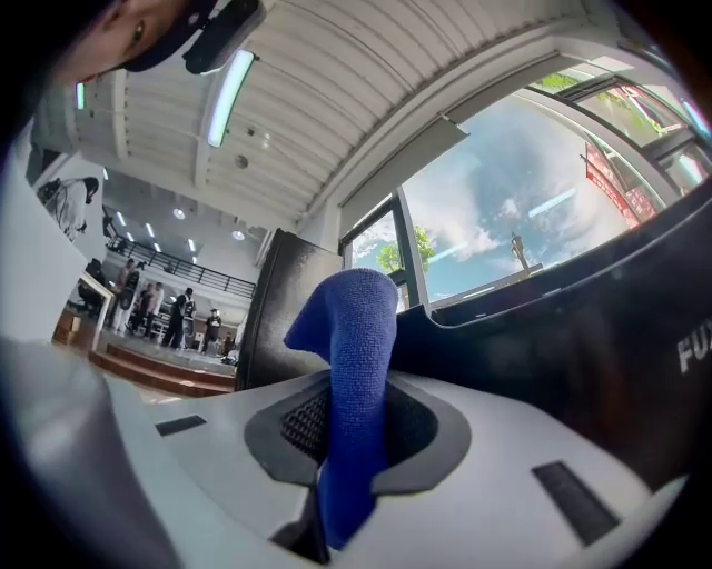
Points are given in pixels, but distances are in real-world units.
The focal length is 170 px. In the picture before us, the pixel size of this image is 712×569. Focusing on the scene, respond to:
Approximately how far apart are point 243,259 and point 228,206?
18.202 feet

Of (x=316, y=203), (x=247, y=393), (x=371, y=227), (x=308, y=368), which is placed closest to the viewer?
(x=247, y=393)

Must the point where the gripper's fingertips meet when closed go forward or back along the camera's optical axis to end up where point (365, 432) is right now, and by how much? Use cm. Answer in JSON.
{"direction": "back", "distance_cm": 3.9}

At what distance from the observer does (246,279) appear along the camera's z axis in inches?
268.15

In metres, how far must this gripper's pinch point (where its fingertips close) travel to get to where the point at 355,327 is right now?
0.04

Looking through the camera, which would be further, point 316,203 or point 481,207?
point 316,203

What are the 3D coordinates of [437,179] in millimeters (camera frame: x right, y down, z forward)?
(648, -902, 1203)

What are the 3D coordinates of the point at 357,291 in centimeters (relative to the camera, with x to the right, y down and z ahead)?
(-0.2, 0.3, 8.6)

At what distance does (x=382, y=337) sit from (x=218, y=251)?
895.7cm

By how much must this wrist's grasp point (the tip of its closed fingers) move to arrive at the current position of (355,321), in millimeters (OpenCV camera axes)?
(4, -36, -26)

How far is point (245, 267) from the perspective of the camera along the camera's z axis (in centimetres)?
683.3

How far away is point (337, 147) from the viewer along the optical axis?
1.83 metres

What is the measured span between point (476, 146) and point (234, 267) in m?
8.72

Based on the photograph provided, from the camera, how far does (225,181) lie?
6.706 ft

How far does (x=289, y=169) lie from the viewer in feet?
6.77

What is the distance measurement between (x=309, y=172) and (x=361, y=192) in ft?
2.97

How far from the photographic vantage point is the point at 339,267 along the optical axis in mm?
960

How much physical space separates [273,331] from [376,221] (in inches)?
58.06

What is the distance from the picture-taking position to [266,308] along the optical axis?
0.65 m

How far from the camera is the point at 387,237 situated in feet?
4.90

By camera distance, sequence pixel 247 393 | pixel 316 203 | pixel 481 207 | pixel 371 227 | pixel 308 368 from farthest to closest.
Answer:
1. pixel 316 203
2. pixel 371 227
3. pixel 481 207
4. pixel 308 368
5. pixel 247 393

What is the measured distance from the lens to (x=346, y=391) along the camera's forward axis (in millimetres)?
73

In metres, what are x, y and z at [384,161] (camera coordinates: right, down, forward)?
(0.280, -1.495, 1.731)

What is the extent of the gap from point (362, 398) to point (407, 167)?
1830 millimetres

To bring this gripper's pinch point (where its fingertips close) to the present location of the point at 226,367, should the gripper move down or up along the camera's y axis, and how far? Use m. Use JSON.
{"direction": "down", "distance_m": 1.017}

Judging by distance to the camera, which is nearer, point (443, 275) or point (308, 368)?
point (308, 368)
